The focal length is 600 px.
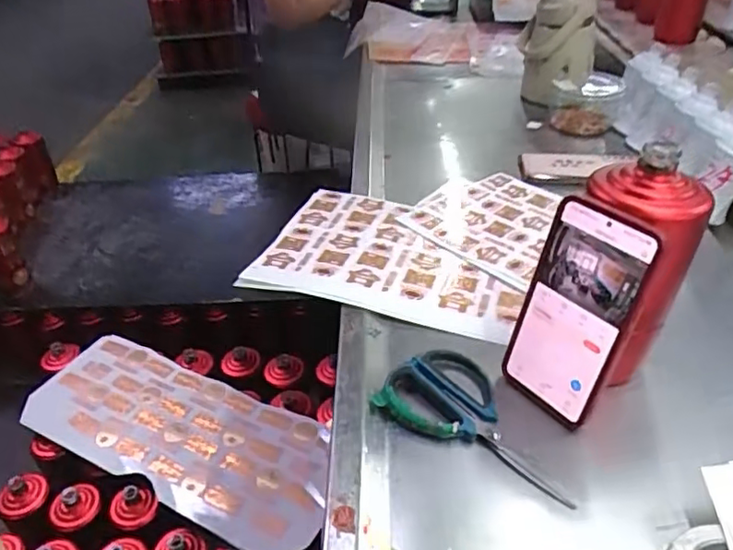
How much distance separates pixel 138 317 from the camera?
127.1 cm

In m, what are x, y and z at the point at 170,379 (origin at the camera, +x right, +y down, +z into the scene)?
(-0.357, 0.191, 1.071)

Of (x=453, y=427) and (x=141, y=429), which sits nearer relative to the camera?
(x=453, y=427)

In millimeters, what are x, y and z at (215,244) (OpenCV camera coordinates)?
(-355, -73, 1390)

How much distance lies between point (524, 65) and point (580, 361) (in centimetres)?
88.2

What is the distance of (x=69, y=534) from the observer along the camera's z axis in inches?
34.65

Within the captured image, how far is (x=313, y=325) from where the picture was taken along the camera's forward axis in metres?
1.253

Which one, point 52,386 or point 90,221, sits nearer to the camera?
point 52,386

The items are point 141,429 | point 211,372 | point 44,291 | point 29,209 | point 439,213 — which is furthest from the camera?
point 29,209

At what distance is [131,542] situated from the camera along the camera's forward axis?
85.4 centimetres

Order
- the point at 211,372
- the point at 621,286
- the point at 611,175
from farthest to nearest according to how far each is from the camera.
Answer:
the point at 211,372
the point at 611,175
the point at 621,286

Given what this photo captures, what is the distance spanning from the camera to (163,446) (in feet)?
3.139

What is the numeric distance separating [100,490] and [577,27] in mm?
1115

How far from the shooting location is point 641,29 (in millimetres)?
1436

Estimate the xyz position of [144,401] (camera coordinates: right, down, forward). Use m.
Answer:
(-0.393, 0.224, 1.038)

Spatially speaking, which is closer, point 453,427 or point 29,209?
point 453,427

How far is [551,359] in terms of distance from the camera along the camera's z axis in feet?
1.595

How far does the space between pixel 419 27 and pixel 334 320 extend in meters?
0.830

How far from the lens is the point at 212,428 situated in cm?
99.0

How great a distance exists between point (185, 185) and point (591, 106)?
105.3 centimetres

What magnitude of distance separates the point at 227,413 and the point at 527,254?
1.931ft

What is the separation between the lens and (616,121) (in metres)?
1.031

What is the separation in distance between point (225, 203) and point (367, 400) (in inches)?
47.87
